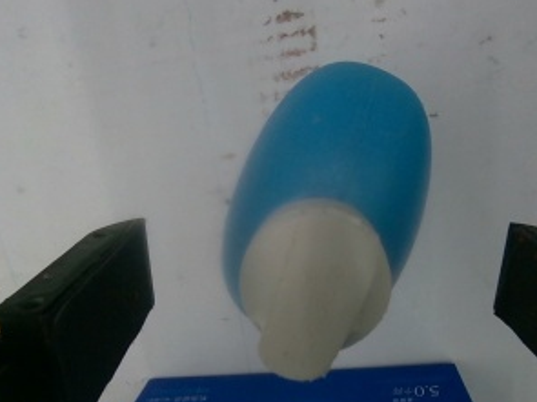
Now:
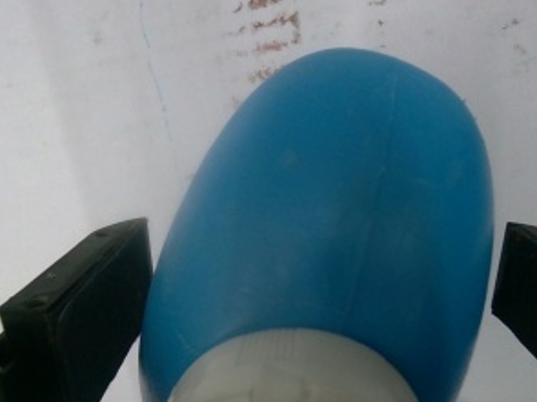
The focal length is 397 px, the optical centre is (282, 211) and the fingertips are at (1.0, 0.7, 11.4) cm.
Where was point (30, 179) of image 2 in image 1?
[90, 156]
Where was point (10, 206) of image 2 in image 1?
[72, 179]
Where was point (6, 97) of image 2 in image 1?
[76, 88]
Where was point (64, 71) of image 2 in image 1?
[124, 69]
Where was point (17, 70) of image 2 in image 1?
[86, 66]
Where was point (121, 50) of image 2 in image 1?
[171, 52]
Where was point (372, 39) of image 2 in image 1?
[374, 49]
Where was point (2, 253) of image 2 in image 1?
[62, 218]
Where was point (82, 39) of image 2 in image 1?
[140, 43]
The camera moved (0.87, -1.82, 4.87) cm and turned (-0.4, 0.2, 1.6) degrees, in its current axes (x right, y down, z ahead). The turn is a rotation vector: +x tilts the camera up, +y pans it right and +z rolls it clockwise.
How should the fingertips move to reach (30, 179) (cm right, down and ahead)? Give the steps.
In image 1: (90, 156)
Lens distortion: small
Corrected for the turn = (90, 156) rotated by (0.4, -0.2, -1.6) degrees = (87, 158)
Shift in x = 87 - 30 = 57 px
Pixels from centre = 87 - 282 = -195 px
Depth = (focal length × move right - pixels from centre × move ahead) / shift = (397 × 0.87 - (-195) × 4.87) / 57 = (345.39 - (-949.65)) / 57 = 1295.04 / 57 = 22.7 cm
Right of the camera ≈ -14.6 cm
Down from the camera ≈ -1.9 cm
From the fingertips = (right, down, depth) - fingertips = (-14.6, -1.9, 22.7) - (1.0, 0.7, 11.4) = (-15.6, -2.6, 11.3) cm
Between the fingers? no
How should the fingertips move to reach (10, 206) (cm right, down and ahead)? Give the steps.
In image 1: (72, 179)
Lens distortion: small
Corrected for the turn = (72, 179) rotated by (0.4, -0.2, -1.6) degrees = (69, 182)
Shift in x = 69 - 10 = 59 px
Pixels from centre = 69 - 282 = -213 px
Depth = (focal length × move right - pixels from centre × move ahead) / shift = (397 × 0.87 - (-213) × 4.87) / 59 = (345.39 - (-1037.31)) / 59 = 1382.7 / 59 = 23.4 cm
Right of the camera ≈ -16.3 cm
Down from the camera ≈ -0.3 cm
From the fingertips = (right, down, depth) - fingertips = (-16.3, -0.3, 23.4) - (1.0, 0.7, 11.4) = (-17.3, -1.0, 12.0) cm
Between the fingers? no
